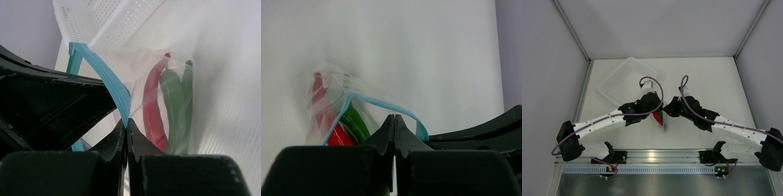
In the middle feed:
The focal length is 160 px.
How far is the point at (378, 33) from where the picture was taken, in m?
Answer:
0.339 metres
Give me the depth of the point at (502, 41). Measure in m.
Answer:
0.585 metres
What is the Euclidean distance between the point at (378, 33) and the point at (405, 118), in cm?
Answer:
19.6 centimetres
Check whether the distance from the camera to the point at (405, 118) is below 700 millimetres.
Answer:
yep
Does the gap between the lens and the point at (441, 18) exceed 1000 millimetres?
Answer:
nope
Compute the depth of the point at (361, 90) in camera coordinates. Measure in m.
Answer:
0.318 metres
